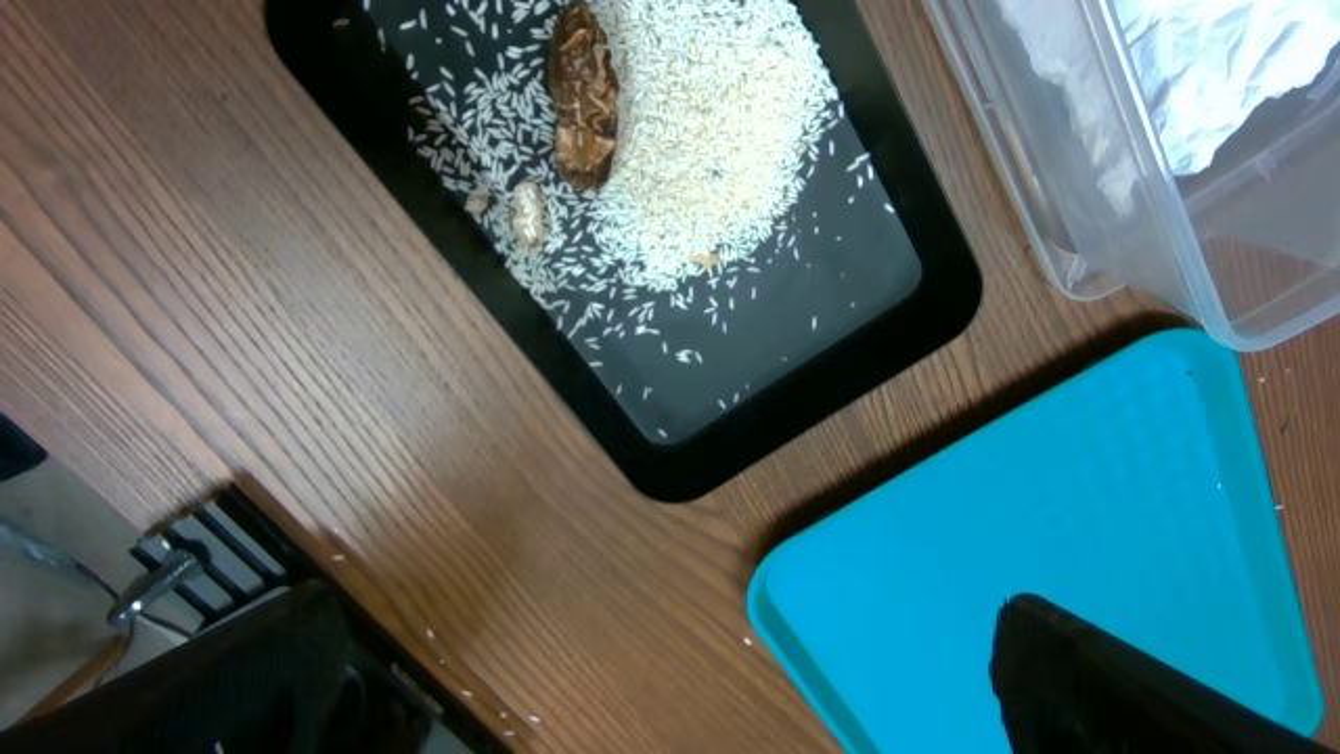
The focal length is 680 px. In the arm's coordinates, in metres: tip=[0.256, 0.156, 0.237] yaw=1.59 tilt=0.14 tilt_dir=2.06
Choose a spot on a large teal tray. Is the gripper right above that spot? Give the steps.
Large teal tray: pixel (1096, 505)
Spot straight below the gripper: (605, 255)
Error right in the picture ≈ 0.292 m
Error up in the picture ≈ -0.157 m
Picture right, in the arm's axes = (cos(yaw), sin(yaw)) = (cos(1.59), sin(1.59)) = (-0.019, 1.000)
Picture up, in the arm's axes = (-sin(yaw), cos(yaw)) = (-1.000, -0.019)
Move = error right · picture right + error up · picture up = 0.292 · (-0.019, 1.000) + (-0.157) · (-1.000, -0.019) = (0.151, 0.295) m
Target = tip + move = (0.256, 0.156) + (0.151, 0.295) = (0.407, 0.451) m
Distance to move = √(0.151² + 0.295²) = 0.331 m
Lined up (within 0.02 m)? 0.331 ≥ 0.02, so no
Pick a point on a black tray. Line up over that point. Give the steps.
Black tray: pixel (886, 283)
Spot straight below the gripper: (605, 255)
Error right in the picture ≈ 0.139 m
Error up in the picture ≈ -0.017 m
Picture right, in the arm's axes = (cos(yaw), sin(yaw)) = (cos(1.59), sin(1.59)) = (-0.019, 1.000)
Picture up, in the arm's axes = (-sin(yaw), cos(yaw)) = (-1.000, -0.019)
Move = error right · picture right + error up · picture up = 0.139 · (-0.019, 1.000) + (-0.017) · (-1.000, -0.019) = (0.014, 0.139) m
Target = tip + move = (0.256, 0.156) + (0.014, 0.139) = (0.270, 0.295) m
Distance to move = √(0.014² + 0.139²) = 0.140 m
Lined up to begin with (within 0.02 m)? 0.140 ≥ 0.02, so no
